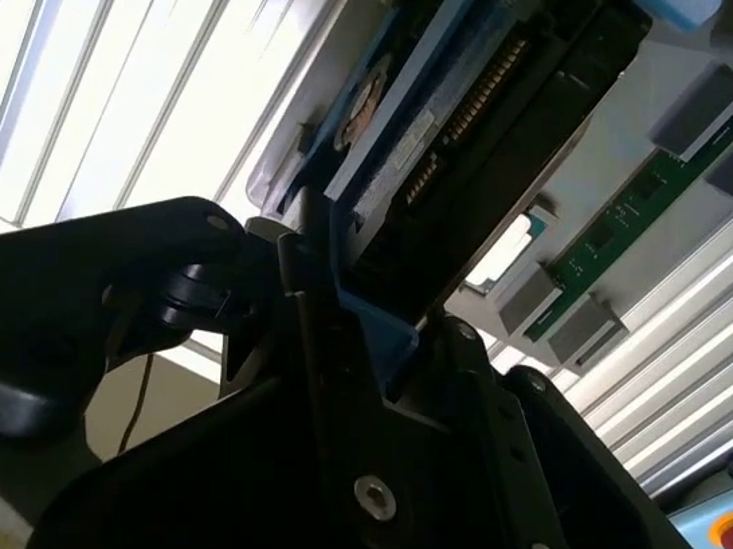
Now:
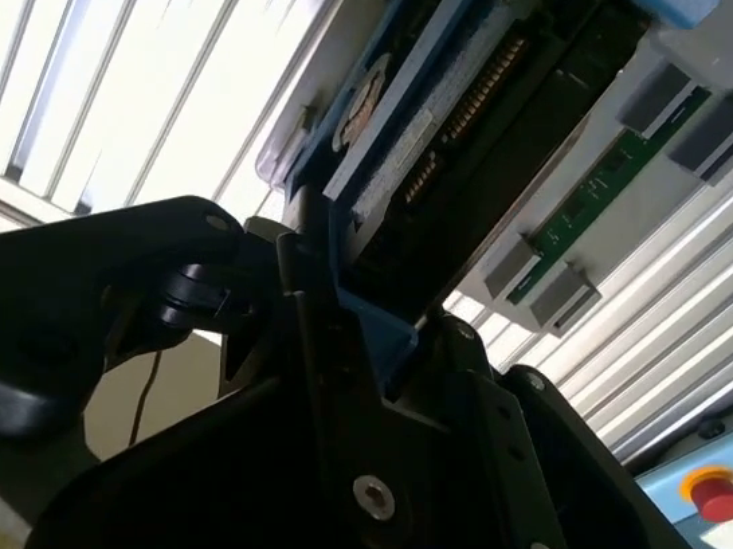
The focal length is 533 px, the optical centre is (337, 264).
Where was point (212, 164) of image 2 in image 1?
[199, 186]
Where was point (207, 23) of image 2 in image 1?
[191, 32]
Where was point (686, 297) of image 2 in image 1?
[718, 328]
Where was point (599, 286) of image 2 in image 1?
[623, 318]
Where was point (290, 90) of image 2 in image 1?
[285, 104]
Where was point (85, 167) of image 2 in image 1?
[58, 189]
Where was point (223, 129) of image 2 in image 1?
[210, 149]
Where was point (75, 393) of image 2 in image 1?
on the gripper
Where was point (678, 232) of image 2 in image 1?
[712, 260]
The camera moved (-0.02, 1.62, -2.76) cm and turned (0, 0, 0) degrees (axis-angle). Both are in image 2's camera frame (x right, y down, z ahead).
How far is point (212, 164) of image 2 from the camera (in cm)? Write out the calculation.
In image 1: (199, 186)
Lens distortion: small
Without the rotation = (199, 186) rotated by (0, 0, 0) degrees = (199, 186)
Disparity in y = 186 − 164 = 22 px
Pixels from centre = 186 − 264 = -78 px
Depth = (focal length × move down − pixels from centre × move ahead) / disparity = (533 × 1.62 − (-78) × (-2.76)) / 22 = (863.46 − 215.28) / 22 = 648.18 / 22 = 29.5 cm
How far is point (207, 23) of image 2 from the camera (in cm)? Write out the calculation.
In image 1: (191, 32)
Lens distortion: small
Without the rotation = (191, 32) rotated by (0, 0, 0) degrees = (191, 32)
Disparity in x = 191 − 207 = -16 px
Pixels from centre = 191 − 337 = -146 px
Depth = (focal length × move right − pixels from centre × move ahead) / disparity = (533 × (-0.02) − (-146) × (-2.76)) / (-16) = (-10.66 − 402.96) / (-16) = -413.62 / (-16) = 25.9 cm
